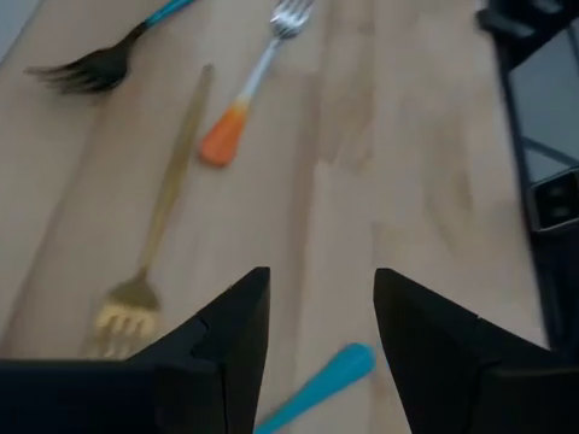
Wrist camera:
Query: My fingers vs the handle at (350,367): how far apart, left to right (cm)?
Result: 2.2 centimeters to the right
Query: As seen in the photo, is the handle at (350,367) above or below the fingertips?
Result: below
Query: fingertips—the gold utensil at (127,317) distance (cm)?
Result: ~12.6 centimeters
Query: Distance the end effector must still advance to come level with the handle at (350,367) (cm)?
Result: ~8.3 centimeters
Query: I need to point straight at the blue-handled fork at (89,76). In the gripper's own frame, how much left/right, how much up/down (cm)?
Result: 13.1 centimeters to the left, 5.8 centimeters up
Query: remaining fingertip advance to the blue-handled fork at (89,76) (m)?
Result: ~0.149 meters
